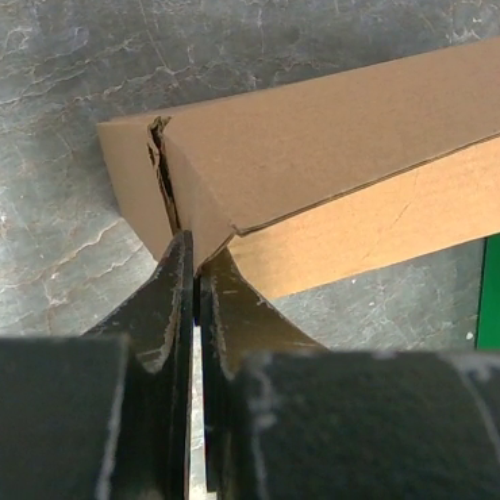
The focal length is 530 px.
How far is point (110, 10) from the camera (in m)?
0.318
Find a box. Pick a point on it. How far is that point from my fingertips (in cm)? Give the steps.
Where the fingertips would meet: pixel (197, 246), depth ~ 14.9 cm
Box: pixel (327, 179), depth ~ 14.0 cm
Forward = object depth - fingertip depth = 14.0 - 14.9 = -0.9 cm
Right of the fingertips ~ 3.5 cm
Down from the fingertips ~ -1.9 cm
Straight-line distance = sqrt(forward**2 + right**2 + down**2) = sqrt((-0.9)**2 + 3.5**2 + (-1.9)**2) = 4.1 cm
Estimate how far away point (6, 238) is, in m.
0.307
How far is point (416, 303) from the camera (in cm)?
42.5
